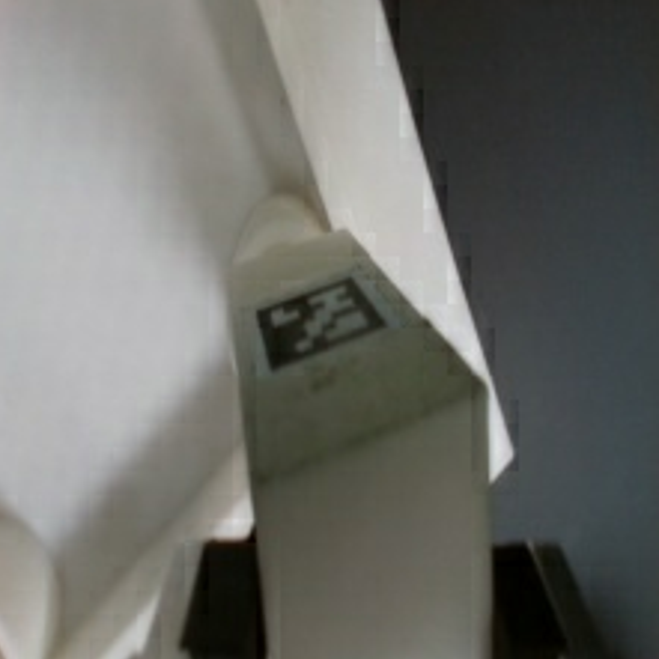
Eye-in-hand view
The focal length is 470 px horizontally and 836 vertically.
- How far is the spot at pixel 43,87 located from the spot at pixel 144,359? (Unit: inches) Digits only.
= 2.1
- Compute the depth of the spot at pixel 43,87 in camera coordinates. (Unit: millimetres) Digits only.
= 138
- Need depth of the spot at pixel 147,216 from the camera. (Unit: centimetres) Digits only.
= 14.7
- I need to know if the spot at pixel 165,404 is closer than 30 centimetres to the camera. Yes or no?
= yes
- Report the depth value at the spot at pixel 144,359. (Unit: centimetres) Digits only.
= 15.5
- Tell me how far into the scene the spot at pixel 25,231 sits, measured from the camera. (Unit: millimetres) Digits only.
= 144
